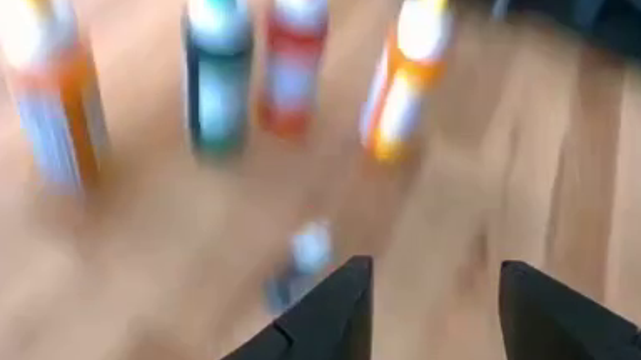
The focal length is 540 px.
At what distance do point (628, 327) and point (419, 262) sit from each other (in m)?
0.231

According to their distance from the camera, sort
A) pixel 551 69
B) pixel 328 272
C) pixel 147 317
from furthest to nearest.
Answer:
pixel 551 69 > pixel 328 272 > pixel 147 317

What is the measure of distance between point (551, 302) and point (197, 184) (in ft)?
0.832

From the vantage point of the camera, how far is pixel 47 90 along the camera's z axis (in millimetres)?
247

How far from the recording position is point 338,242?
0.985 ft

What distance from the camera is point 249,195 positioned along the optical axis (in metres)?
0.311

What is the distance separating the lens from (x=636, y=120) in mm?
415

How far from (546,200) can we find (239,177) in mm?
197

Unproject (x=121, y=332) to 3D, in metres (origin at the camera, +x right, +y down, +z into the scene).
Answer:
(-0.088, 0.069, 0.254)

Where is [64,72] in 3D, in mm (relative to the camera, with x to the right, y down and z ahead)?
(-105, -45, 243)

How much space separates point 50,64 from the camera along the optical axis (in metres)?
0.237

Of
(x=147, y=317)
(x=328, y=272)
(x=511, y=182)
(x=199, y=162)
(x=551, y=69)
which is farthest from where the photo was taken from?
(x=551, y=69)

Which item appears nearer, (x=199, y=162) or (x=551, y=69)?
(x=199, y=162)

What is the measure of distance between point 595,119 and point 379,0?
202 mm

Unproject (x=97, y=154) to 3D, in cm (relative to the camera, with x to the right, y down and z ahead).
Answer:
(-11.0, -1.3, 28.8)

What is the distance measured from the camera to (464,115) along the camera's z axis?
382mm

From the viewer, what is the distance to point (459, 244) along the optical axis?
0.311m

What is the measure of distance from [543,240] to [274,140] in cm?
17.8

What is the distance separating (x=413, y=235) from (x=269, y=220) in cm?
8.2

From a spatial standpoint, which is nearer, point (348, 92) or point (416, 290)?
point (416, 290)

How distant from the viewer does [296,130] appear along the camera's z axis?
343mm

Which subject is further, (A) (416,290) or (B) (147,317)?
(A) (416,290)

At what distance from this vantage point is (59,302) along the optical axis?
0.260 meters
